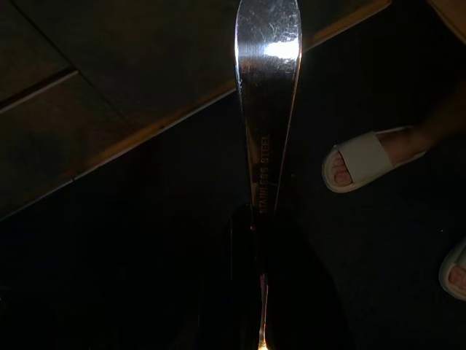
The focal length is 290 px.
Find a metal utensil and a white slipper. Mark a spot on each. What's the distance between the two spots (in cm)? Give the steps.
Metal utensil: pixel (267, 36), depth ~ 7.3 cm
White slipper: pixel (366, 158), depth ~ 65.7 cm
Gap across the image ~ 29.4 cm
Depth gap = 65.7 - 7.3 = 58.4 cm
Total distance = sqrt(gap across the image**2 + depth gap**2) = sqrt(29.4**2 + 58.4**2) = 65.4 cm
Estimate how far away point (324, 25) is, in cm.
73.0
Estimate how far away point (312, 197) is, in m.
0.683
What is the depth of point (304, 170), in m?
0.699
